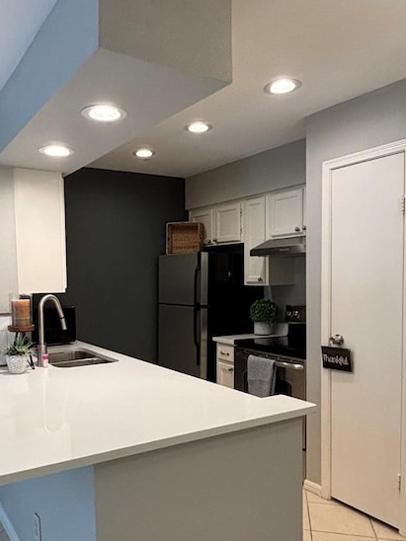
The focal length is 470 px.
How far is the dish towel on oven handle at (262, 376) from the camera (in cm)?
332.2
